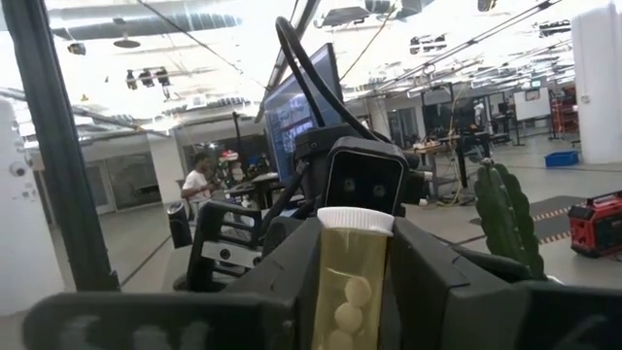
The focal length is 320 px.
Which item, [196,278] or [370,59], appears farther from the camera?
[370,59]

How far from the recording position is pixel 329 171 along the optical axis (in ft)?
0.65

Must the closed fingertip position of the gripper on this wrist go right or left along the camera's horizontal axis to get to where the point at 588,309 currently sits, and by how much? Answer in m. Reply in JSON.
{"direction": "right", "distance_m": 0.020}

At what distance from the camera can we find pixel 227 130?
485.6 centimetres

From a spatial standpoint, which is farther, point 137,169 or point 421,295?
point 137,169

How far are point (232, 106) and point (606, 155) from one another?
16.738 feet

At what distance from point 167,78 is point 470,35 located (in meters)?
4.46

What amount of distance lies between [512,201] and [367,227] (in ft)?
1.50

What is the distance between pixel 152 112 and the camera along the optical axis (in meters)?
4.71

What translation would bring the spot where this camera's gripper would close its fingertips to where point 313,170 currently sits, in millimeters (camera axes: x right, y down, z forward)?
(-12, -23, 150)

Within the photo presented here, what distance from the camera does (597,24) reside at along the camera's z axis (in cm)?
367.7

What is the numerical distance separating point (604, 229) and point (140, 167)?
5.23 m

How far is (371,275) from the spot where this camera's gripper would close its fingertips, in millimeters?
20

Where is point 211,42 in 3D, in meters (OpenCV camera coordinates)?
(-1.287, -1.658, 3.863)

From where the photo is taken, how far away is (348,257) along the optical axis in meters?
0.09

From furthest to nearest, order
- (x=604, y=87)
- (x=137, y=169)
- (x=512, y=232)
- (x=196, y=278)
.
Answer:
(x=137, y=169) > (x=604, y=87) > (x=512, y=232) > (x=196, y=278)

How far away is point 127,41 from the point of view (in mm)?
3545

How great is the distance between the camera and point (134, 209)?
4767mm

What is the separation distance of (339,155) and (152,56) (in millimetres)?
4581

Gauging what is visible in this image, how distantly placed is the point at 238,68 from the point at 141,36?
1.35 metres

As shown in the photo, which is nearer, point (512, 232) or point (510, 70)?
point (512, 232)

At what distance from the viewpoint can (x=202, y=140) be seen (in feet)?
15.76

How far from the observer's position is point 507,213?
1.485 ft

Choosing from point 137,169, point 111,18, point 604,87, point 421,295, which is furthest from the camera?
point 137,169

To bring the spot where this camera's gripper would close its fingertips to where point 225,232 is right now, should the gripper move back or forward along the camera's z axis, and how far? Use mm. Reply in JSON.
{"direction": "forward", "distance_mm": 83}

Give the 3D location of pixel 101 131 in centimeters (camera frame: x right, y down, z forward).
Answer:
(-313.8, -65.4, 456.4)

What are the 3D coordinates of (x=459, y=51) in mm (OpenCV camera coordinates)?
(2167, -1887, 4697)
